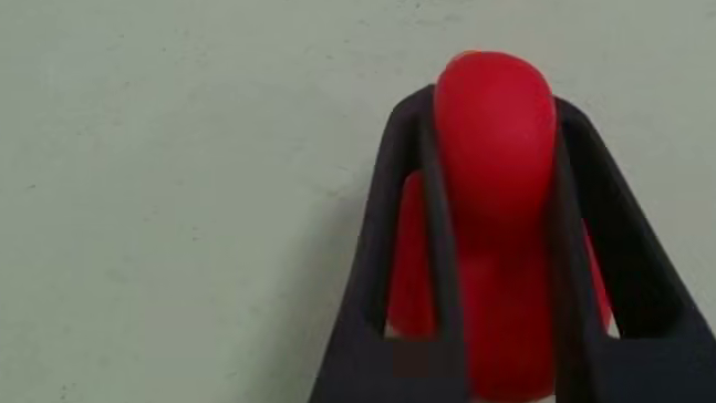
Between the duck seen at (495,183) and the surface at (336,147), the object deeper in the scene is the surface at (336,147).
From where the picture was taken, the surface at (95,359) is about 140 millimeters away.
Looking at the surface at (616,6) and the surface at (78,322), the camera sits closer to the surface at (78,322).
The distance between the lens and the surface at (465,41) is 168 millimeters.
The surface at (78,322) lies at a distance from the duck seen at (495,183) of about 88 millimeters.
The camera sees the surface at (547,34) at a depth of 166 millimeters.
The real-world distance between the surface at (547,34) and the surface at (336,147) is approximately 58 millimeters.
